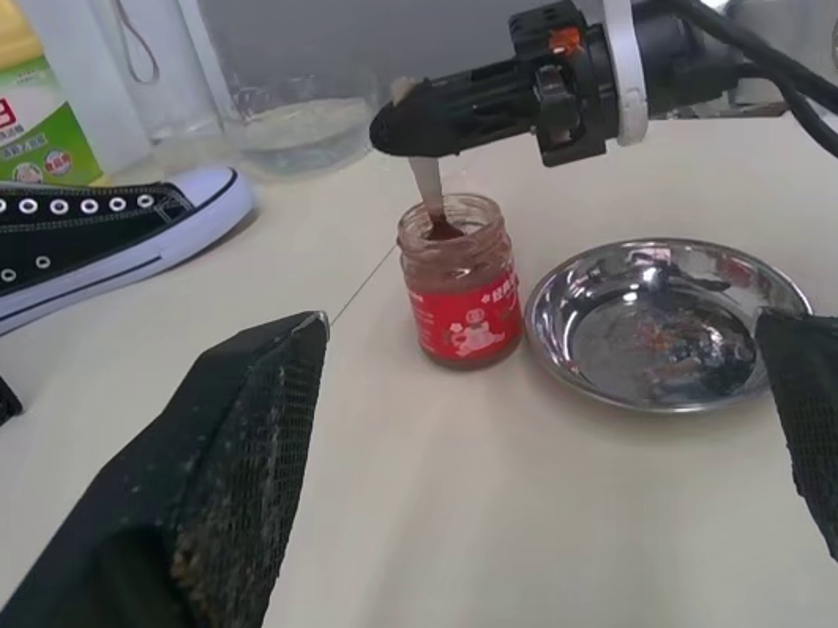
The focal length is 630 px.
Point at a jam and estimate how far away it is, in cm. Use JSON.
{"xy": [460, 281], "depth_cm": 29.9}
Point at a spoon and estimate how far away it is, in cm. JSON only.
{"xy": [428, 188], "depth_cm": 30.3}
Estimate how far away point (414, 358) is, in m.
0.345
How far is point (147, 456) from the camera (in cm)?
6.2
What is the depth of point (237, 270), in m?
0.457
